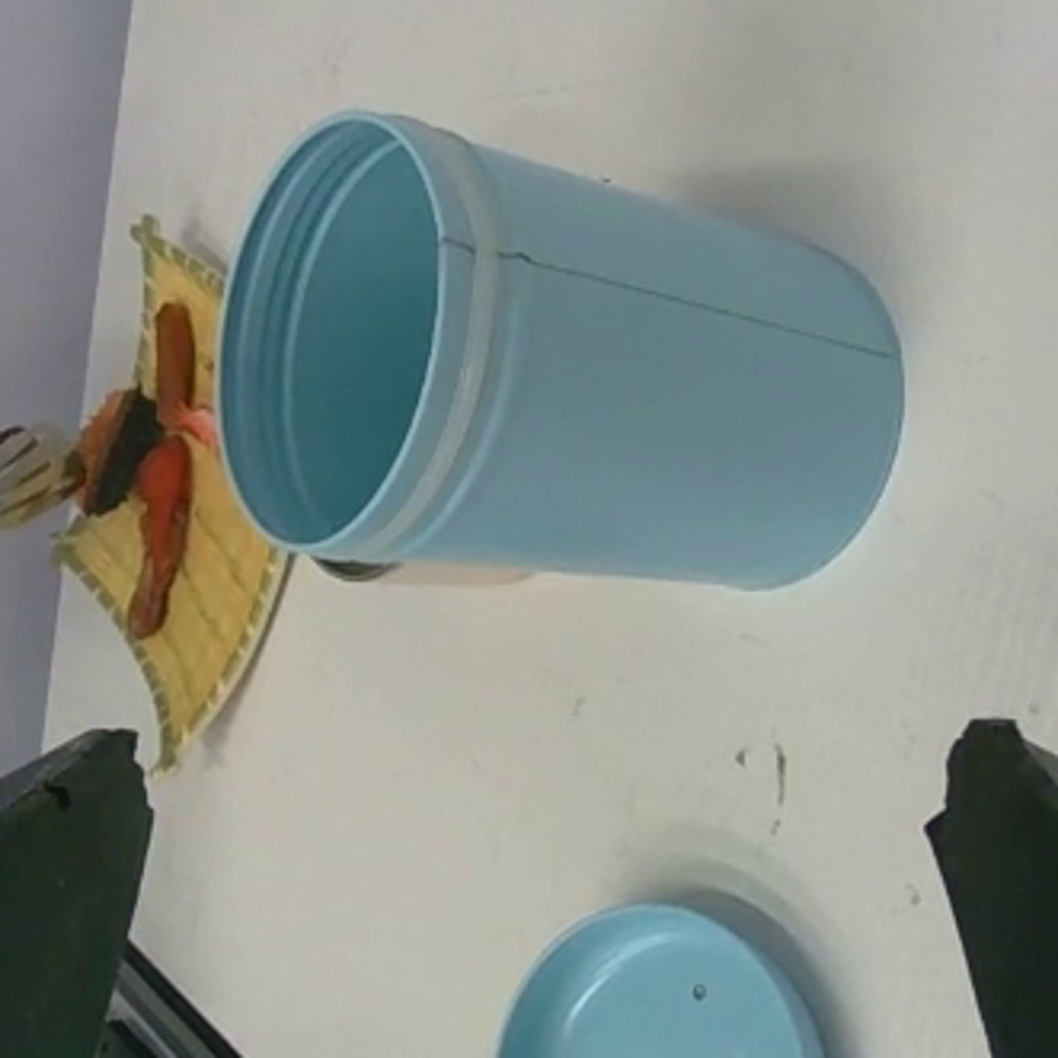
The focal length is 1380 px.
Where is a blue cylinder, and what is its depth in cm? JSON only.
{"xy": [564, 378], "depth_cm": 30.9}
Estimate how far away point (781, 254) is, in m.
0.370
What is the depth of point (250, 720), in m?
0.671
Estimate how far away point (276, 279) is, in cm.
36.9
